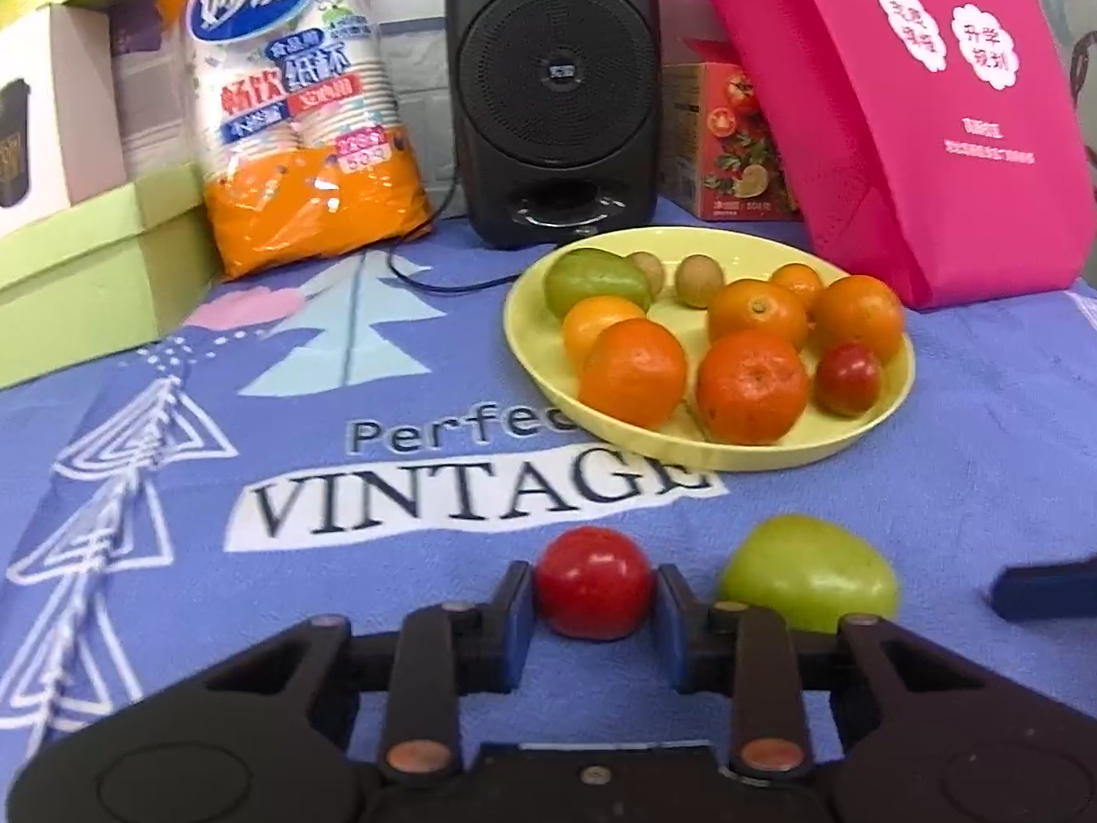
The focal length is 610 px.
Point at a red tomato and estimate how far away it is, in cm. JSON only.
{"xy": [593, 592], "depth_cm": 13.5}
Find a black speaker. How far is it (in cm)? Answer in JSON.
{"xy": [553, 71], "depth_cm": 29.5}
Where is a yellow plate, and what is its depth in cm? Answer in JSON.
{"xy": [891, 403], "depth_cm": 21.5}
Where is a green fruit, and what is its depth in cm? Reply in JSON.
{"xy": [810, 584], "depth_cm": 13.2}
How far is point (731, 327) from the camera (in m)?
0.228
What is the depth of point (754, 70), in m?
0.310
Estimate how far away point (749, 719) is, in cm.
6.7
